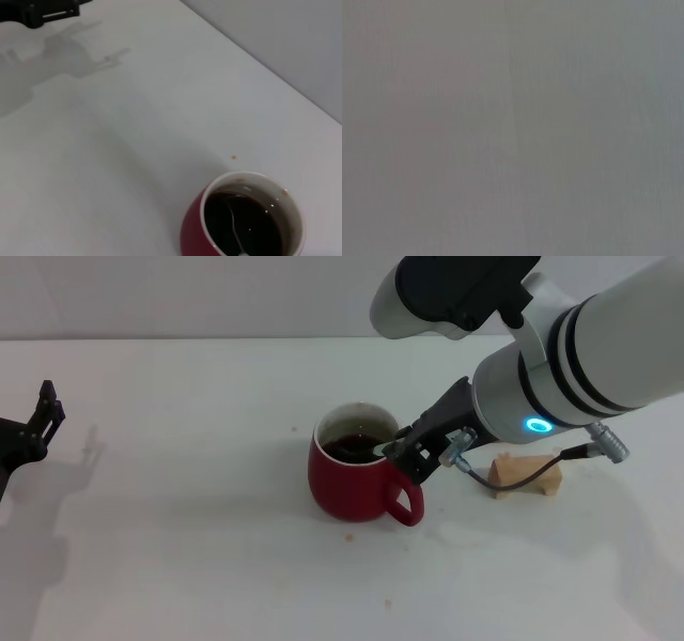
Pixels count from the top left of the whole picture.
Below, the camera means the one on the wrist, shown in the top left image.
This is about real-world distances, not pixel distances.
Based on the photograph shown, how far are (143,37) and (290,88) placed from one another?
0.21 m

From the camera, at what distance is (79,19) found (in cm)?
46.9

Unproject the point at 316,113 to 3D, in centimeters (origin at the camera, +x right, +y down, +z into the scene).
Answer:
(18.1, -1.9, 41.7)

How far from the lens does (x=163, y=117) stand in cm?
38.6

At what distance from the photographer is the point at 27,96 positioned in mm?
380

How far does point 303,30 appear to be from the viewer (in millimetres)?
373

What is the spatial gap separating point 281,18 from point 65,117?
27.8cm

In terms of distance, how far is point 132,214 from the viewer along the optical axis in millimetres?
314

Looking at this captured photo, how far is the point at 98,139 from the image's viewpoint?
0.36 metres

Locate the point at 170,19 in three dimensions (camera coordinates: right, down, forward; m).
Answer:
(-0.006, -0.166, 0.494)

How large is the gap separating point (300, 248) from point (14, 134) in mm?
296

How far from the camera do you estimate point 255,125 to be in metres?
0.40

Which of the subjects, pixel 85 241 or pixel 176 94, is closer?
pixel 85 241

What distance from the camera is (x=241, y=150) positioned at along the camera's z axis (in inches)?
14.63

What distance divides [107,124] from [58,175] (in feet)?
0.26

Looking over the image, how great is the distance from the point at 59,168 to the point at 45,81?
0.12m

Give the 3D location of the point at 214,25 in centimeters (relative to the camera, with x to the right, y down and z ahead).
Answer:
(6.1, -15.7, 49.5)

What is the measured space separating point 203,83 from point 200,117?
5.7 centimetres

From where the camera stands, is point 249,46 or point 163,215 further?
point 249,46

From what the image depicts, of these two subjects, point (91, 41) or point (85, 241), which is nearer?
point (85, 241)

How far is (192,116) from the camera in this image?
0.39 m
